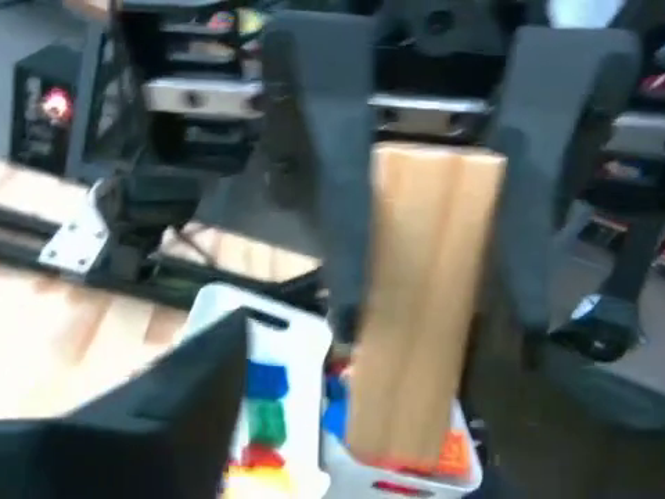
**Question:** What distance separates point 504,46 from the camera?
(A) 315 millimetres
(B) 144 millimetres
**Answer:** (B)

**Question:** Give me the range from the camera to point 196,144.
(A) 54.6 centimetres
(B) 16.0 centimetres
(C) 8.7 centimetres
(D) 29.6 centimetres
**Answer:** (B)

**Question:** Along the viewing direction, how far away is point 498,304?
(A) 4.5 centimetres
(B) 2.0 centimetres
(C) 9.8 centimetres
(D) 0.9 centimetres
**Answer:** (C)

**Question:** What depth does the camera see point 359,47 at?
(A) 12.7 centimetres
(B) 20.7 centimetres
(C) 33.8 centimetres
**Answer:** (A)

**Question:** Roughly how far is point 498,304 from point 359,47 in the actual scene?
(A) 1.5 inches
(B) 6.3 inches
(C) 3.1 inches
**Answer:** (C)

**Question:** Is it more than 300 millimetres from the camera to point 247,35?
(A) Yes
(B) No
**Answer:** (B)

